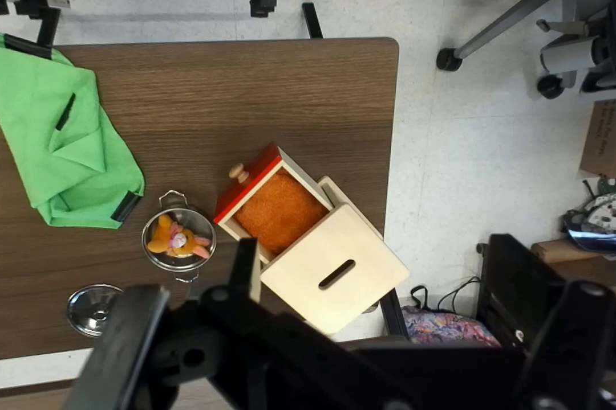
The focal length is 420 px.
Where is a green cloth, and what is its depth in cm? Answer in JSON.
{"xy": [79, 171], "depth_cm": 52.4}
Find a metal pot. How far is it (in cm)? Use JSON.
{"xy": [175, 206], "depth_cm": 57.3}
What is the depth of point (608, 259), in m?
1.49
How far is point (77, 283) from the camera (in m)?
0.60
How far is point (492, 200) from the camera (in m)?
1.45
